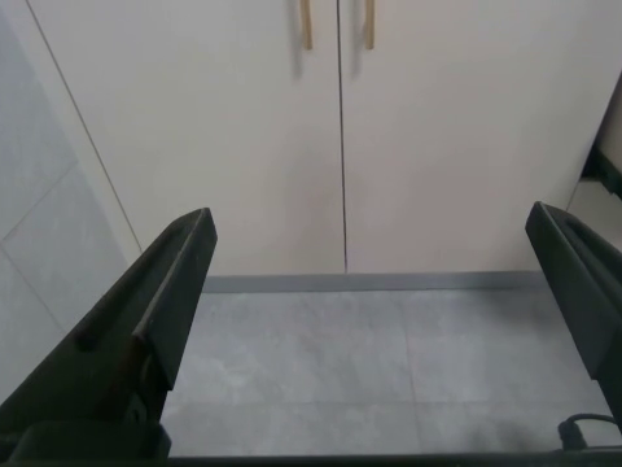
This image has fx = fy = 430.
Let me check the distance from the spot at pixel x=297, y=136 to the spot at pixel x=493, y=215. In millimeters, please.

387 millimetres

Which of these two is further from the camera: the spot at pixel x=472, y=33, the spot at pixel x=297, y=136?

the spot at pixel x=297, y=136

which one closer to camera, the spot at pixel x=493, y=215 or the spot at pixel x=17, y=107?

the spot at pixel x=17, y=107

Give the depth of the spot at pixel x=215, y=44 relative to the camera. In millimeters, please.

572 millimetres

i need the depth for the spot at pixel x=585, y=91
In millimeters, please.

586 millimetres

